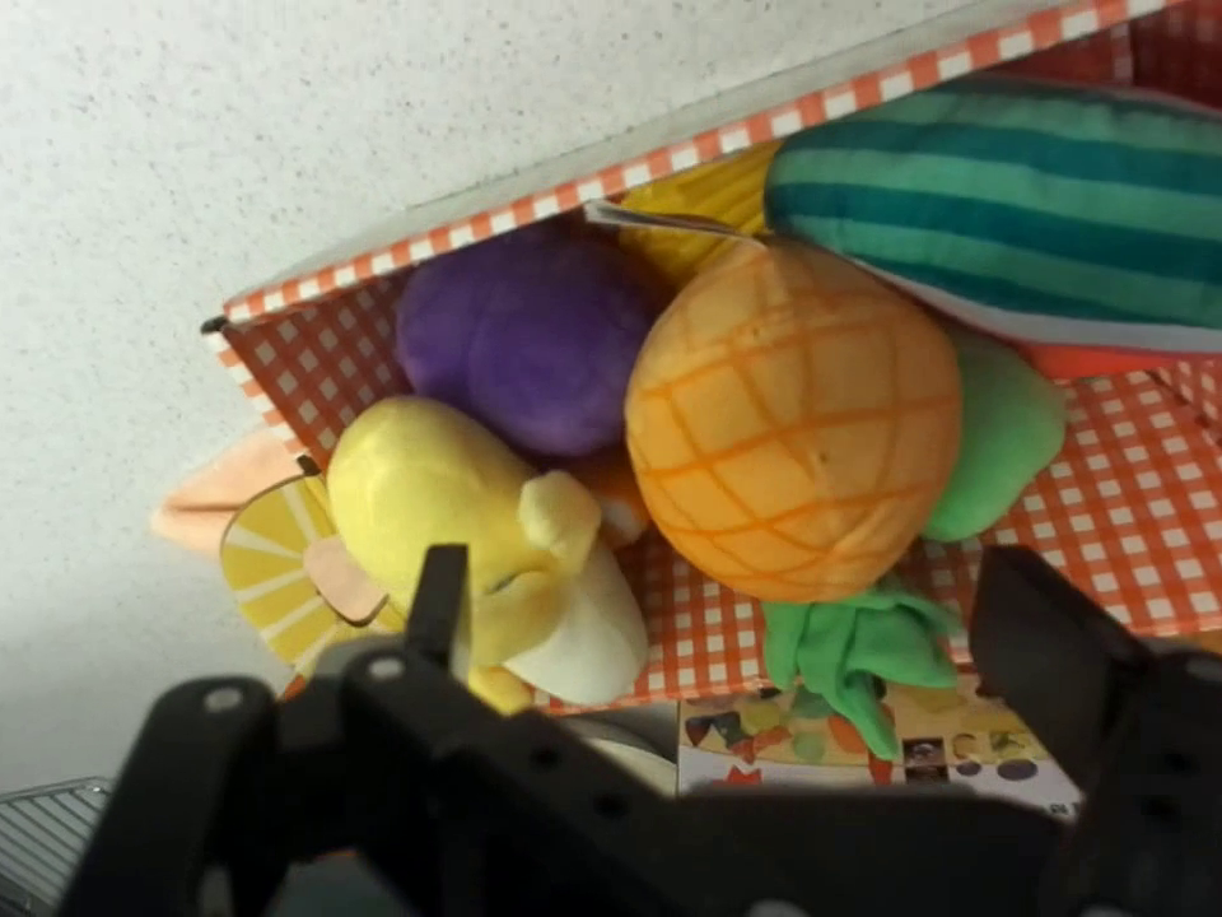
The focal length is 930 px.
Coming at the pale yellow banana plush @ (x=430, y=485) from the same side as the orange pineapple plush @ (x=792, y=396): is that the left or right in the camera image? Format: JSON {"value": "right"}
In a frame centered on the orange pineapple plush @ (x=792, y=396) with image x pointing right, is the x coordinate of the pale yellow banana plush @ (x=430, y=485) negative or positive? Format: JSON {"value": "negative"}
